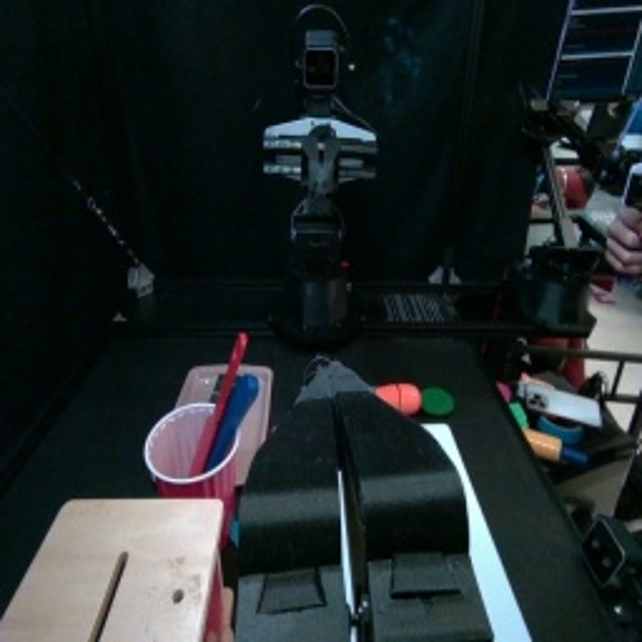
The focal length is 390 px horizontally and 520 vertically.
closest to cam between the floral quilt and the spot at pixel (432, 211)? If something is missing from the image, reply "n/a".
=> n/a
